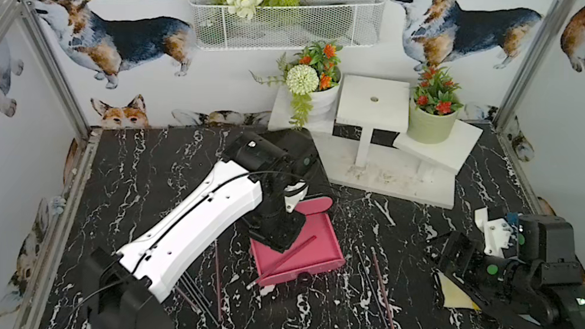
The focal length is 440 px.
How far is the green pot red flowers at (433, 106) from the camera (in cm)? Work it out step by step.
Opposite edges: (410, 99), (456, 112)
True size ≈ 9.6 cm
Apparent size = √((456 − 410)² + (112 − 99)²) = 48 px
Distance = focal length × true size / apparent size = 440 × 9.6 / 48 = 88.0 cm
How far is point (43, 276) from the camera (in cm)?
99.0
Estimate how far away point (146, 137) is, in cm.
122.8
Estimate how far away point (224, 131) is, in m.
1.233
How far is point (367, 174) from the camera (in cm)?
111.8
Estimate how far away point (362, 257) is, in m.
0.980
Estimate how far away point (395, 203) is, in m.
1.081
